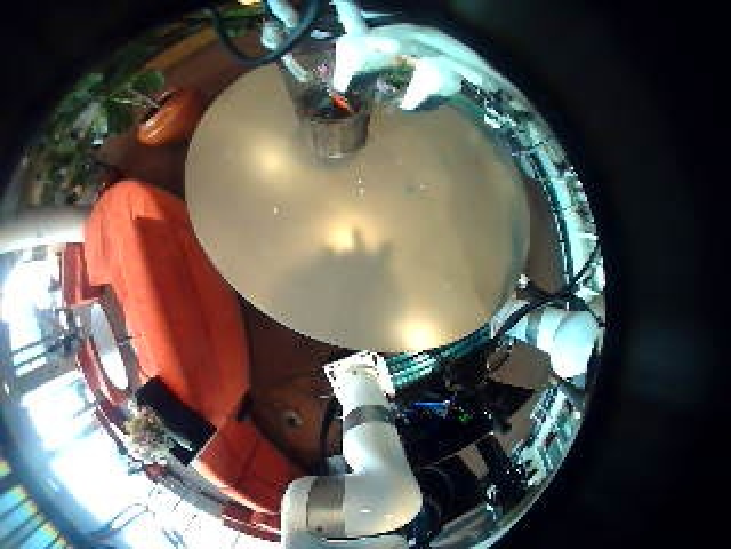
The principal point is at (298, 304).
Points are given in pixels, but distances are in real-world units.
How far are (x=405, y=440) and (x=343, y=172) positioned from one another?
641 millimetres

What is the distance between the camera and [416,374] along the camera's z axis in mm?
347

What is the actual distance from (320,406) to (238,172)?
1.39 metres

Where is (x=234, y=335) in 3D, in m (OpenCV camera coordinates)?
(-0.378, 0.182, 0.969)

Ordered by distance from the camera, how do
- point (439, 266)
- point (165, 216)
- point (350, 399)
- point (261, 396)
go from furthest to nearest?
1. point (261, 396)
2. point (165, 216)
3. point (350, 399)
4. point (439, 266)

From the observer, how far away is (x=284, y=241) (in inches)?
11.31

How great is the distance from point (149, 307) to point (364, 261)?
2.500ft

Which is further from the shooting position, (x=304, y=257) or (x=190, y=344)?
(x=190, y=344)

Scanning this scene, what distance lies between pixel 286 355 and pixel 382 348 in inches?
35.85

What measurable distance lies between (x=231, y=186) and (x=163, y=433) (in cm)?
96.4

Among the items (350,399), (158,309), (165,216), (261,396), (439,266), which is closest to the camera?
(439,266)

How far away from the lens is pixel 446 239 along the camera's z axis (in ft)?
0.75

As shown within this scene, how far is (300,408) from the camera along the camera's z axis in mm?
1196

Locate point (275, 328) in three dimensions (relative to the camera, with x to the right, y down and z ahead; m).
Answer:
(-0.148, 0.155, 1.103)

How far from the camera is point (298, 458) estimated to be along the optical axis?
4.346 feet

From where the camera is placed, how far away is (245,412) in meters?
1.17

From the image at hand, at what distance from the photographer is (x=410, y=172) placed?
0.716ft

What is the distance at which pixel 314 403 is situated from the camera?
1.17 m

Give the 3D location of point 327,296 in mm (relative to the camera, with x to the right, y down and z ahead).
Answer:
(51, -14, 290)

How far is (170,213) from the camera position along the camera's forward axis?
0.68 m

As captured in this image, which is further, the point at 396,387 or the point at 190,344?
the point at 190,344

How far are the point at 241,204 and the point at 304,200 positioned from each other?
123 millimetres
